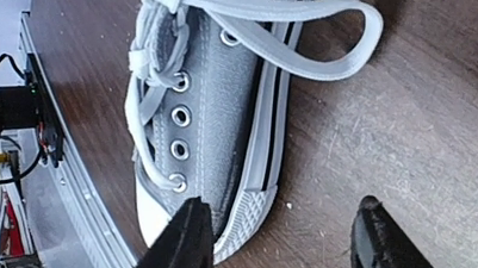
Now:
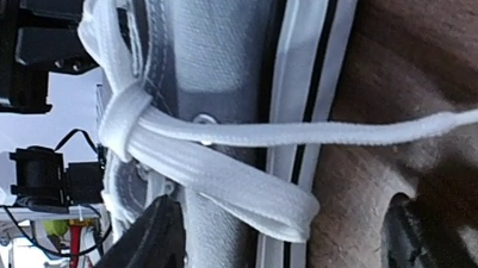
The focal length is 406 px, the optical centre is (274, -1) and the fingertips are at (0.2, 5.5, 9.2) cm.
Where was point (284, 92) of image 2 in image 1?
out of view
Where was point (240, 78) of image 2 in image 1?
out of view
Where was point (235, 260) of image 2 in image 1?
[243, 107]
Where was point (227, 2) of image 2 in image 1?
out of view
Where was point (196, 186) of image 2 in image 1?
[234, 21]
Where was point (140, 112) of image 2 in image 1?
out of view
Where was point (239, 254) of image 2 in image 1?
[247, 99]
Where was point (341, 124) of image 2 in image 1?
out of view
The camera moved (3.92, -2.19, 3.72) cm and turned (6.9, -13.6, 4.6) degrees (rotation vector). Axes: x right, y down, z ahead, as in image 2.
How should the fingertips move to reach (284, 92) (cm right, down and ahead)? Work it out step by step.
In image 1: out of view, so can't triangulate
Depth by eye ≈ 10.6 cm
Right of the camera = (x − centre x) × depth / focal length = (284 − 274) × 10.6 / 406 = 0.3 cm
Down from the camera = (y − centre y) × depth / focal length = (92 − (-1)) × 10.6 / 406 = 2.4 cm
From the fingertips = (right, down, depth) − fingertips = (0.3, 2.4, 10.6) − (0.2, 5.5, 9.2) = (0.1, -3.1, 1.4) cm
Is that point where the fingertips would close? no
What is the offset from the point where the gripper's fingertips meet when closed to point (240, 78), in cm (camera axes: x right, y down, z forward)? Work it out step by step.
In image 1: out of view, so can't triangulate
Depth by eye ≈ 9.8 cm
Right of the camera = (x − centre x) × depth / focal length = (240 − 274) × 9.8 / 406 = -0.8 cm
Down from the camera = (y − centre y) × depth / focal length = (78 − (-1)) × 9.8 / 406 = 1.9 cm
From the fingertips = (right, down, depth) − fingertips = (-0.8, 1.9, 9.8) − (0.2, 5.5, 9.2) = (-1.0, -3.6, 0.6) cm
Is that point where the fingertips would close? no
